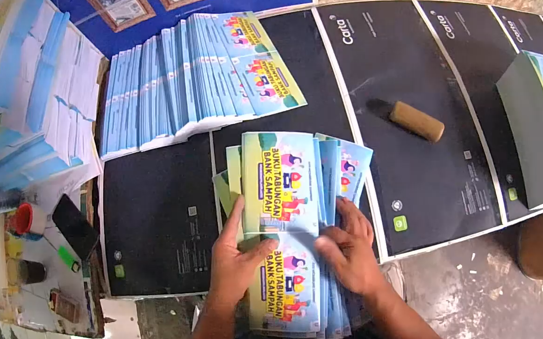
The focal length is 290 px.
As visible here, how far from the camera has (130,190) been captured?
22.36 inches

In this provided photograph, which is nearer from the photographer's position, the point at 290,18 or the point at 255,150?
the point at 255,150

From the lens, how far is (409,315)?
1.152ft

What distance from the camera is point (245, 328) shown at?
15.81 inches

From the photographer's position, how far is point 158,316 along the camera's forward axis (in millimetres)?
1247

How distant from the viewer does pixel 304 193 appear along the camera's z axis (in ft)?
1.420

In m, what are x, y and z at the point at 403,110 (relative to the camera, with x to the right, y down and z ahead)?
(0.250, -0.116, 0.499)

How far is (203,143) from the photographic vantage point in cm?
57.7

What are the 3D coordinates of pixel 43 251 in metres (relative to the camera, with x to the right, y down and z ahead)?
(-0.557, 0.185, 0.517)

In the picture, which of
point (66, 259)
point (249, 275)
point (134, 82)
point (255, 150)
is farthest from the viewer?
point (134, 82)

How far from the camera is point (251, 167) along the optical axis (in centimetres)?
43.1

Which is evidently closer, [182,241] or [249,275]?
[249,275]

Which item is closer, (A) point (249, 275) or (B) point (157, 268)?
(A) point (249, 275)

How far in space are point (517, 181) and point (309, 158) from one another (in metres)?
0.480

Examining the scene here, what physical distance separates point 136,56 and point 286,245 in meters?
0.607

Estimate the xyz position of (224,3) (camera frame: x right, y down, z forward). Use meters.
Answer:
(-0.111, -0.407, 0.613)

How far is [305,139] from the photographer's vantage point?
454mm

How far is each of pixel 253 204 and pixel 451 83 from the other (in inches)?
20.02

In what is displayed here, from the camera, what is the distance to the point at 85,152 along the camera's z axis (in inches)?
21.60

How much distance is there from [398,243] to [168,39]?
671 mm

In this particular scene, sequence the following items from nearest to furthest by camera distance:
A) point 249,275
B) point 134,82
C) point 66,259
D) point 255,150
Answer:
point 249,275
point 255,150
point 66,259
point 134,82

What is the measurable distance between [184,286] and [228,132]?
31.7 cm

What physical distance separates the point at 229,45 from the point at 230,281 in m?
0.477
